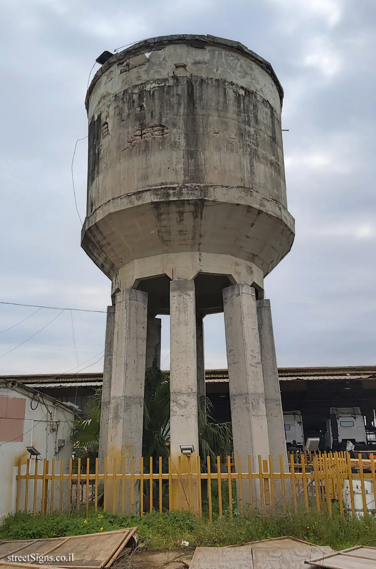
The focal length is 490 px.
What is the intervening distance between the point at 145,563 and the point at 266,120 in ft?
34.3

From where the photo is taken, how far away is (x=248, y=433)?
1102 cm

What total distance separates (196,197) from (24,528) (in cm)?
753

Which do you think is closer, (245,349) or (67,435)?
(245,349)

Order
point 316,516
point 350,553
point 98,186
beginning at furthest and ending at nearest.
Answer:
point 98,186 → point 316,516 → point 350,553

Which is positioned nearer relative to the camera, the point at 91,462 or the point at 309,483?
the point at 309,483

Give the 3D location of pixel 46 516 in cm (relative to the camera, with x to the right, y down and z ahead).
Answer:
(-284, 467, 996)

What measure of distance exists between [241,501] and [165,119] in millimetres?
8718

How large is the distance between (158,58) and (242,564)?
11.2m

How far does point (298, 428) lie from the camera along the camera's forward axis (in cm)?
2194

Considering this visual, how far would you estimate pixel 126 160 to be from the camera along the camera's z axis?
39.9ft

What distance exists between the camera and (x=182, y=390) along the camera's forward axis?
11.0 meters

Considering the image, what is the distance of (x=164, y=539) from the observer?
339 inches

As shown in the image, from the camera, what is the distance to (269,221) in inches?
479

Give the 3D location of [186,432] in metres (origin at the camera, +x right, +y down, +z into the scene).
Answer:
(-0.03, 3.21, 10.73)

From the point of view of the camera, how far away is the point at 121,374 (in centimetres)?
1171

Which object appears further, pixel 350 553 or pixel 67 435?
pixel 67 435

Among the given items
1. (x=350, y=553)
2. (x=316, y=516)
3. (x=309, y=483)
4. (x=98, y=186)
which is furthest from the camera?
(x=98, y=186)

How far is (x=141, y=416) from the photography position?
11.7m

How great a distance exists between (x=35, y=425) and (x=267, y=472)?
5864 millimetres

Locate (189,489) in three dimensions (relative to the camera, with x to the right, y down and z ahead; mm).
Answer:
(24, 4068, 9820)

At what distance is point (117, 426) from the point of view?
1136cm

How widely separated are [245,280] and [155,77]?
220 inches
